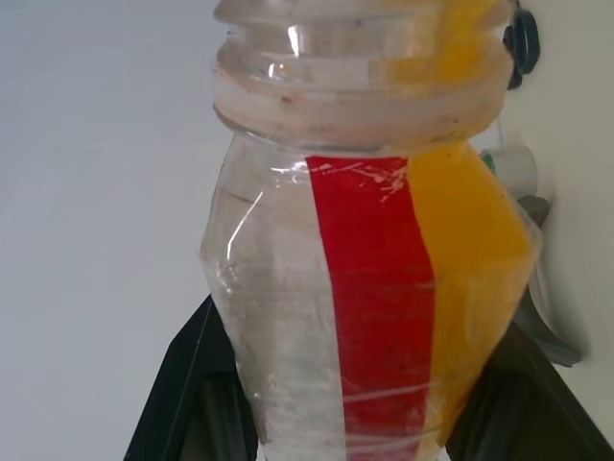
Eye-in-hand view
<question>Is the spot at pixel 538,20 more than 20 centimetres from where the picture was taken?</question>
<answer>yes</answer>
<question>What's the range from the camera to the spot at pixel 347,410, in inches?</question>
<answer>approximately 2.5 inches</answer>
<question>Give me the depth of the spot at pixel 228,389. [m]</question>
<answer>approximately 0.063 metres</answer>
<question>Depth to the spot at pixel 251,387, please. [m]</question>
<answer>approximately 0.068 metres</answer>
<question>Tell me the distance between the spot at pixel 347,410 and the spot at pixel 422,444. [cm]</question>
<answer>approximately 1.7 centimetres</answer>
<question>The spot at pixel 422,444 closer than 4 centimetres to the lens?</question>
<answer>no</answer>
